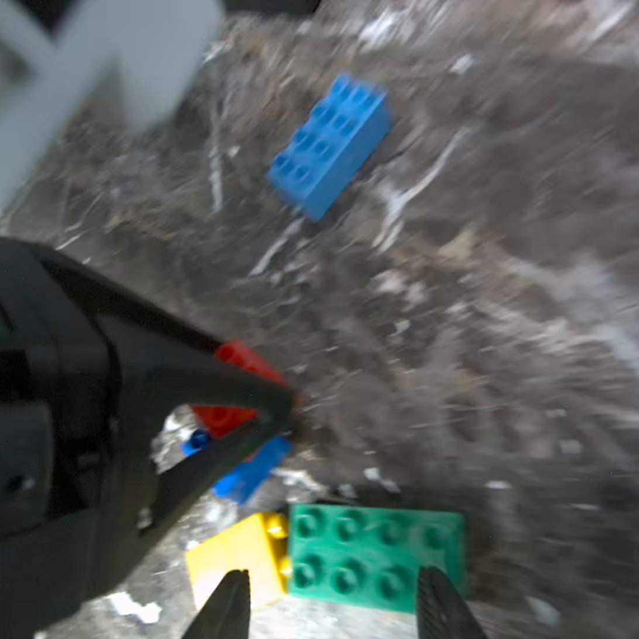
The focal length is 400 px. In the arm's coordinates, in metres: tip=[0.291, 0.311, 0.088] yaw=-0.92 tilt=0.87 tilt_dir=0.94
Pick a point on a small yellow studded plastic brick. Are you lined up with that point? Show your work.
Small yellow studded plastic brick: at (248, 546)
Spot straight below the gripper: (376, 565)
Offset right in the image ≈ -0.056 m
Offset up in the image ≈ 0.005 m
Image right, in the arm's axes = (cos(yaw), sin(yaw)) = (cos(-0.92), sin(-0.92)) = (0.606, -0.796)
Image up, in the arm's axes = (-sin(yaw), cos(yaw)) = (0.796, 0.606)
Move = offset right × image right + offset up × image up = -0.056 × (0.606, -0.796) + 0.005 × (0.796, 0.606) = (-0.030, 0.048) m
Goal = tip + move = (0.291, 0.311) + (-0.030, 0.048) = (0.261, 0.359) m
Distance to move = √((-0.030)² + 0.048²) = 0.057 m
Lined up (within 0.02 m)? 0.057 ≥ 0.02, so no
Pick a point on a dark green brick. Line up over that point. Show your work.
Dark green brick: at (361, 553)
Spot straight below the gripper: (376, 565)
Offset right in the image ≈ -0.006 m
Offset up in the image ≈ 0.004 m
Image right, in the arm's axes = (cos(yaw), sin(yaw)) = (cos(-0.92), sin(-0.92)) = (0.606, -0.796)
Image up, in the arm's axes = (-sin(yaw), cos(yaw)) = (0.796, 0.606)
Move = offset right × image right + offset up × image up = -0.006 × (0.606, -0.796) + 0.004 × (0.796, 0.606) = (0.000, 0.007) m
Goal = tip + move = (0.291, 0.311) + (0.000, 0.007) = (0.291, 0.318) m
Distance to move = √(0.000² + 0.007²) = 0.007 m
Lined up before moving (within 0.02 m)? 0.007 < 0.02, so yes
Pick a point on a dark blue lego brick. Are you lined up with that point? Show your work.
Dark blue lego brick: at (256, 472)
Spot straight below the gripper: (376, 565)
Offset right in the image ≈ -0.049 m
Offset up in the image ≈ 0.032 m
Image right, in the arm's axes = (cos(yaw), sin(yaw)) = (cos(-0.92), sin(-0.92)) = (0.606, -0.796)
Image up, in the arm's axes = (-sin(yaw), cos(yaw)) = (0.796, 0.606)
Move = offset right × image right + offset up × image up = -0.049 × (0.606, -0.796) + 0.032 × (0.796, 0.606) = (-0.004, 0.058) m
Goal = tip + move = (0.291, 0.311) + (-0.004, 0.058) = (0.287, 0.369) m
Distance to move = √((-0.004)² + 0.058²) = 0.058 m
Lined up (within 0.02 m)? 0.058 ≥ 0.02, so no
